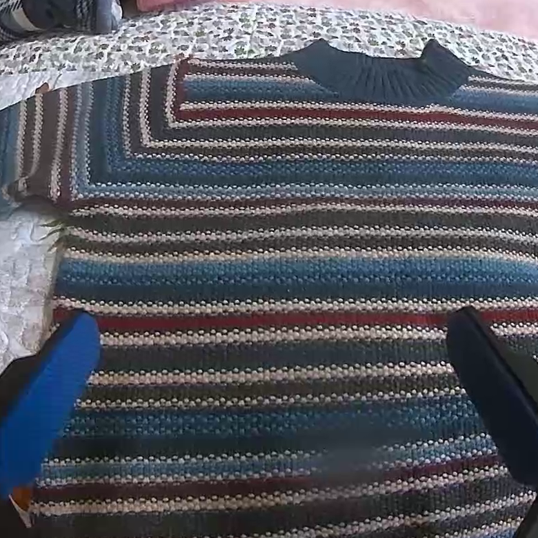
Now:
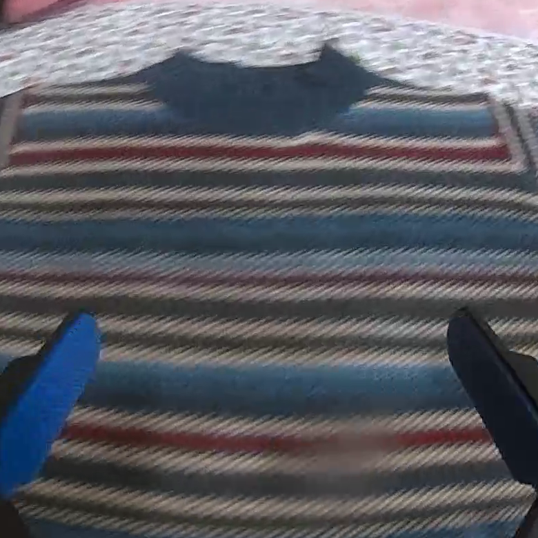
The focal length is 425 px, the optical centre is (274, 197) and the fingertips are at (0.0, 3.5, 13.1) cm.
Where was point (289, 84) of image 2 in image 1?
[408, 71]
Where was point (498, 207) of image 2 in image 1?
out of view
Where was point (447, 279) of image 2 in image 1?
out of view
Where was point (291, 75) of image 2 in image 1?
[408, 65]
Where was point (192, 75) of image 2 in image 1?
[332, 60]
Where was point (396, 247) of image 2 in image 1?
[503, 184]
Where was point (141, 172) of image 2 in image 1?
[308, 126]
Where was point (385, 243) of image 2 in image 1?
[496, 181]
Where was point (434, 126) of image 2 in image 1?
[516, 105]
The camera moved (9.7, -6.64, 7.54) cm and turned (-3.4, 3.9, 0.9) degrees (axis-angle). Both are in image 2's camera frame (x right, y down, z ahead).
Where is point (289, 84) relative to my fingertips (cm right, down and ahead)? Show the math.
Match in image 1: (408, 71)
Lens distortion: too large to triangulate
Estimated depth ~ 34.1 cm
Right of the camera ~ 1.2 cm
Down from the camera ~ -9.3 cm
Offset = (right, down, depth) - fingertips = (1.2, -9.3, 34.1) - (0.0, 3.5, 13.1) = (1.2, -12.8, 21.0) cm
Between the fingers? no
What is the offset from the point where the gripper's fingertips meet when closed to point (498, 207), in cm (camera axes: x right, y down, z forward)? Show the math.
Match in image 1: out of view, so can't triangulate
Estimated depth ~ 28.2 cm
Right of the camera ~ 16.5 cm
Down from the camera ~ 0.7 cm
Offset = (right, down, depth) - fingertips = (16.5, 0.7, 28.2) - (0.0, 3.5, 13.1) = (16.5, -2.8, 15.1) cm
Between the fingers? no
